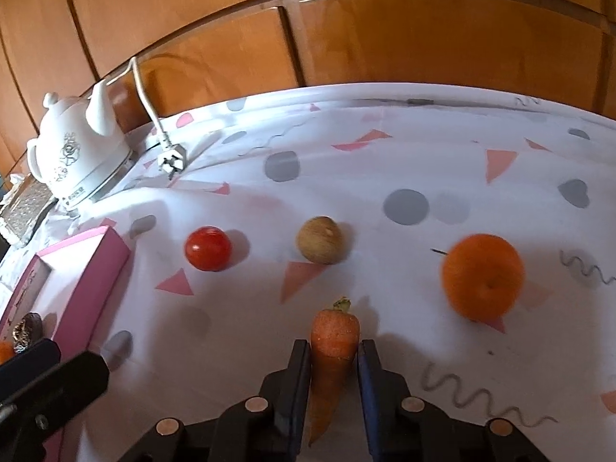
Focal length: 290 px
> If you measured straight from the tomato at (208, 245) to the carrot at (335, 331) with a ruler, what would you get?
[A] 27 mm
[B] 186 mm
[C] 98 mm
[D] 52 mm
C
> What's the camera depth reading for the carrot at (335, 331)?
[A] 117 mm
[B] 256 mm
A
> Set the gripper width for the beige round fruit at (319, 241): how wide is it? Use mm.
27 mm
